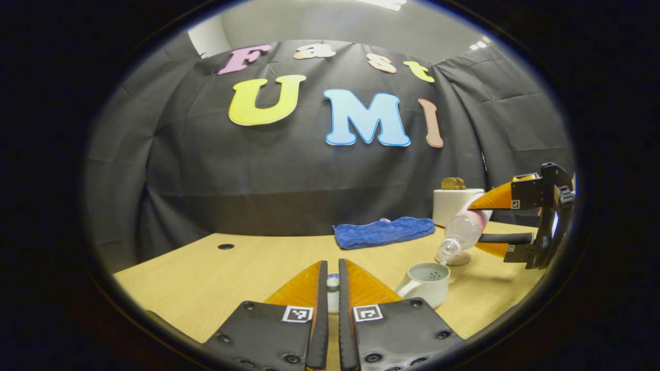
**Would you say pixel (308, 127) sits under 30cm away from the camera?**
No.

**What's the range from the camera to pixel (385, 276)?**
27.7cm.

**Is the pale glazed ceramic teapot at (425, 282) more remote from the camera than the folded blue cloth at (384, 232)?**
No.

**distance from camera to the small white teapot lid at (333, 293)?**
8.9cm.

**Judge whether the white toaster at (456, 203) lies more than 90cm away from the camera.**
No.

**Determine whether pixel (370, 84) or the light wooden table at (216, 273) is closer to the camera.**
The light wooden table at (216, 273).

